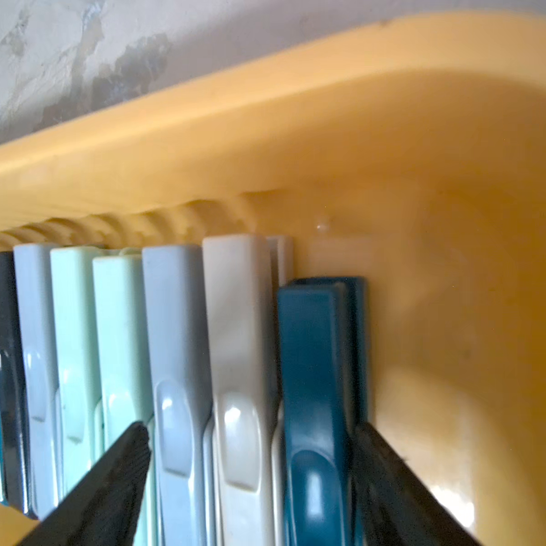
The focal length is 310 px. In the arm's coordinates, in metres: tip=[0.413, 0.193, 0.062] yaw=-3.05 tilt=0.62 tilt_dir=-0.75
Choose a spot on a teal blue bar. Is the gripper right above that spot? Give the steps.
Teal blue bar: at (315, 378)
Spot straight below the gripper: (252, 445)
Gap right in the picture ≈ 0.019 m
Gap up in the picture ≈ 0.021 m
Picture right, in the arm's axes = (cos(yaw), sin(yaw)) = (cos(-3.05), sin(-3.05)) = (-0.996, -0.091)
Picture up, in the arm's axes = (-sin(yaw), cos(yaw)) = (0.091, -0.996)
Move = gap right · picture right + gap up · picture up = 0.019 · (-0.996, -0.091) + 0.021 · (0.091, -0.996) = (-0.017, -0.023) m
New position = tip + move = (0.413, 0.193) + (-0.017, -0.023) = (0.396, 0.170) m
Distance to move = √((-0.017)² + (-0.023)²) = 0.029 m
Lined up (within 0.02 m)? 0.029 ≥ 0.02, so no
